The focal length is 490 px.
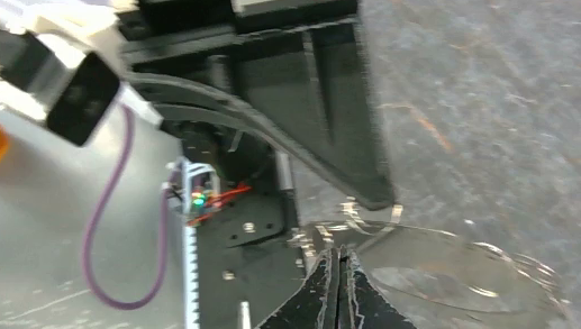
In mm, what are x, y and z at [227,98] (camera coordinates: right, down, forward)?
(-25, -27, 207)

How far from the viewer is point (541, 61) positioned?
19.26 inches

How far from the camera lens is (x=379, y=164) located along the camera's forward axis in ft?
0.68

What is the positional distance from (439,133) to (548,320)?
211 millimetres

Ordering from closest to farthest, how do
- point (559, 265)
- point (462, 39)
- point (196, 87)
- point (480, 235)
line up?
point (196, 87), point (559, 265), point (480, 235), point (462, 39)

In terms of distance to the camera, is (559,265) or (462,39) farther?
(462,39)

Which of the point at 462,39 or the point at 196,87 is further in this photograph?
the point at 462,39

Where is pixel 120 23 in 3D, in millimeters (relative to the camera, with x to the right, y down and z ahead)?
(-65, -54, 201)

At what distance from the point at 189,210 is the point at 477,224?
0.31 metres

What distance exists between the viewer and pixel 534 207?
413mm

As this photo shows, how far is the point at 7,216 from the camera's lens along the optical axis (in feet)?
2.18

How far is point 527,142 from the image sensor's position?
448 millimetres

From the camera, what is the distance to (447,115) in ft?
1.64

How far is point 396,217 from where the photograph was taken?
0.46m

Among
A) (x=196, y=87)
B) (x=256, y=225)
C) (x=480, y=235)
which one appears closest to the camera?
(x=196, y=87)

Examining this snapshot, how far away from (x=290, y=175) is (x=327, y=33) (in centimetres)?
33.4

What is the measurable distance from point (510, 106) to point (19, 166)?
63.9cm

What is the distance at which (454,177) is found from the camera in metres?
0.46

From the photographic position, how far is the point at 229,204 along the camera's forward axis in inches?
20.90

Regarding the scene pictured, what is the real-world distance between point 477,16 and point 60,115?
18.69 inches

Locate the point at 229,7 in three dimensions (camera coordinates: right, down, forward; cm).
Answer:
(-2.4, -6.3, 20.7)

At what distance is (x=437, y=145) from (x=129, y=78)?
1.151 feet

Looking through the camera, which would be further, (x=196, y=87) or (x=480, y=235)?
(x=480, y=235)
